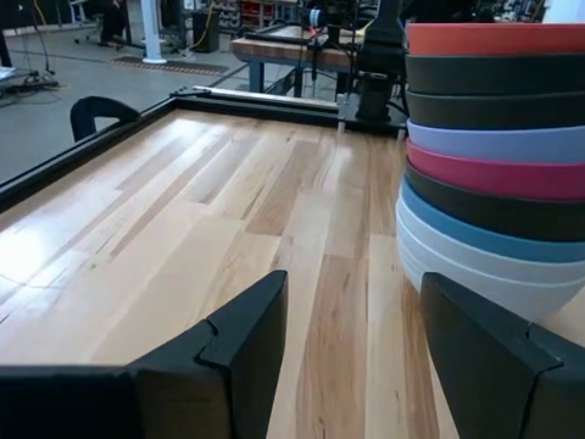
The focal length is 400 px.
1. How far is the surface at (544,224) from where the picture was taken in m? Return JSON.
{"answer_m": 0.207}
2. How far is the surface at (195,124) from where the picture was taken in m? Return JSON.
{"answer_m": 0.679}
3. How far is the surface at (284,200) from where the picture was taken in m? Return JSON.
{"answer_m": 0.463}
4. How far is the surface at (191,44) from where the picture was taken in m? Return JSON.
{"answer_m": 5.404}
5. How far is the surface at (438,320) from where the picture was taken in m? Return JSON.
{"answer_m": 0.091}
6. How far is the surface at (18,328) from where the picture was taken in m? Return JSON.
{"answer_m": 0.283}
